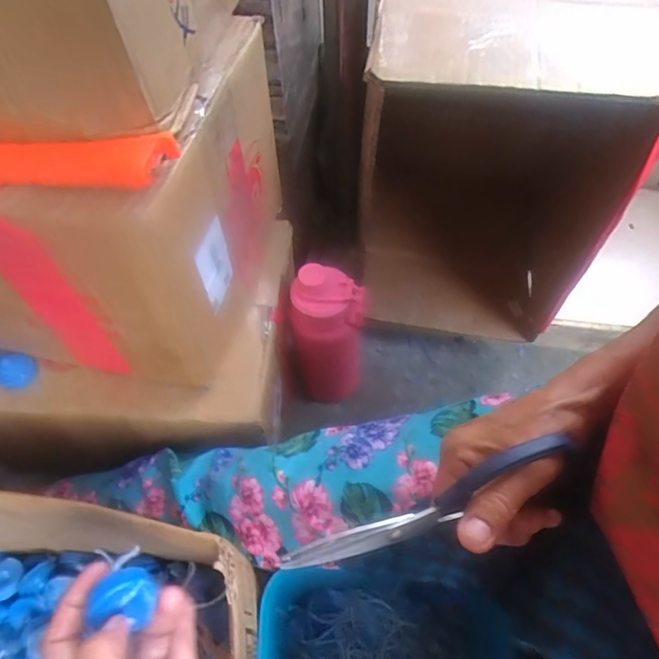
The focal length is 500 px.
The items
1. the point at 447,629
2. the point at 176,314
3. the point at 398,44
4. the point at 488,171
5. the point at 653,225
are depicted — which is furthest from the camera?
the point at 653,225

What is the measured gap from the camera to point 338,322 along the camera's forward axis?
21.54 inches

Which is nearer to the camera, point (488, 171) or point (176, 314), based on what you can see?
point (176, 314)

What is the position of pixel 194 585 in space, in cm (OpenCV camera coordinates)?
(-11.7, 22.1, 43.0)

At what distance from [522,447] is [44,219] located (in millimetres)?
313

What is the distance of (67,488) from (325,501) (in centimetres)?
31.1

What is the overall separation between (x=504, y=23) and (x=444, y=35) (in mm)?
61

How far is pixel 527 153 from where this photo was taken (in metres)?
0.59

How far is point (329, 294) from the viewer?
0.53 meters

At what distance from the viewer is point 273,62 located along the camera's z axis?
52.3 cm

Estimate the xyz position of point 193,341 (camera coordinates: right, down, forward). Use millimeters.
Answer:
(-112, 10, 408)

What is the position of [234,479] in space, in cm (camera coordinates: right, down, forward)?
(-7.8, 12.3, 40.8)

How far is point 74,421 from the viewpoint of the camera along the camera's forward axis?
49.2cm

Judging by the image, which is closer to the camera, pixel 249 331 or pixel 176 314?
pixel 176 314

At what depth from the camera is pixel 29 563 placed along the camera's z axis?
0.49 meters

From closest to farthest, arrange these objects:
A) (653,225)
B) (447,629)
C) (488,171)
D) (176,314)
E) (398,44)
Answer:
(176,314)
(398,44)
(447,629)
(488,171)
(653,225)

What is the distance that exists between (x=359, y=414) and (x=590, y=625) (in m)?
0.43

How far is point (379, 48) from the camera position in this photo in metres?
0.43

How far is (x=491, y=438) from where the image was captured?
0.29m

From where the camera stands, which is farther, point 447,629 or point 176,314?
point 447,629

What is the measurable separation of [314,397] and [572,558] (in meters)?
0.45

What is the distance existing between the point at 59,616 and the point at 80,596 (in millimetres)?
13

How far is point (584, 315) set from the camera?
869 millimetres
